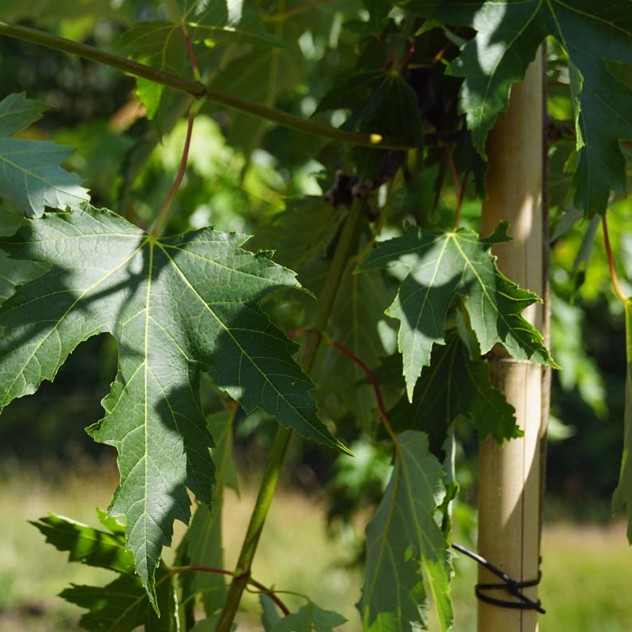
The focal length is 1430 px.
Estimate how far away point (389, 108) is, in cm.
52.8
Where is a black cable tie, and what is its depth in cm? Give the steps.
Position in the image: (505, 584)
Opposite edges: (453, 547), (543, 612)
Apparent span = sqrt((543 - 453)^2 + (612 - 547)^2) = 111 px
Real span: about 4.0 cm
Depth = focal length * real span / apparent span = 1430 * 4.0 / 111 = 51.5 cm
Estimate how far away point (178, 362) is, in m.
0.455
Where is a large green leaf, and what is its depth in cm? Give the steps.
Position in the image: (156, 350)
Opposite edges: (50, 213), (212, 480)
Apparent span = sqrt((212 - 50)^2 + (480 - 213)^2) = 312 px
Real span: about 9.9 cm
Depth = focal length * real span / apparent span = 1430 * 9.9 / 312 = 45.4 cm
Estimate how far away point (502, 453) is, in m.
0.520
